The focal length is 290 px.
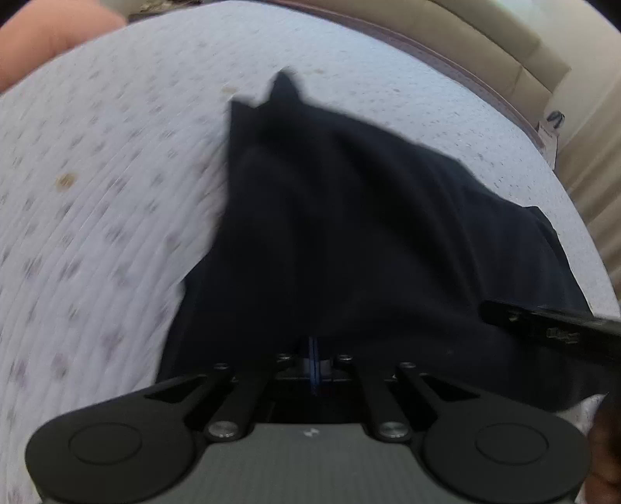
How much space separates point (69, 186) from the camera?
14.1cm

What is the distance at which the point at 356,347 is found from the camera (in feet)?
0.494

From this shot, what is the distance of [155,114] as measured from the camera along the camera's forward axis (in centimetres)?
20.4

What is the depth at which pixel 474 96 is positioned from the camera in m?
0.920

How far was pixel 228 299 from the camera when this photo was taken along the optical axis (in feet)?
0.460

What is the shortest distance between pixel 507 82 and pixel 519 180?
1205 millimetres

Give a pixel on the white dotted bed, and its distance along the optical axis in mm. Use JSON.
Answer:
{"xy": [96, 194], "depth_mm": 147}

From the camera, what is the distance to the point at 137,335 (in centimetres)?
12.0

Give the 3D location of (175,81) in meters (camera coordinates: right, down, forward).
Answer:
(-0.149, -0.215, 0.245)

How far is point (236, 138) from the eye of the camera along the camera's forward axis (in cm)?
20.5

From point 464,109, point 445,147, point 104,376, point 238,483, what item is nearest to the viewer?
point 238,483

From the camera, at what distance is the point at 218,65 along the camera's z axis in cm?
29.3

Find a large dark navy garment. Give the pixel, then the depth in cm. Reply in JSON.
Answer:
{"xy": [350, 233], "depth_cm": 18.0}

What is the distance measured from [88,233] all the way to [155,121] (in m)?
0.127

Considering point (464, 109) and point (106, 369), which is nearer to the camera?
point (106, 369)

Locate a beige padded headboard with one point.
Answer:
(485, 38)

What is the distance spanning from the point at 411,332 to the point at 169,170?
19.2 cm

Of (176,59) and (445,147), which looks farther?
(445,147)

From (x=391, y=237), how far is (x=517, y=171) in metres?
0.567

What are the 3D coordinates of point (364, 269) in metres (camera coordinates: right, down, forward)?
(0.033, -0.002, 0.172)
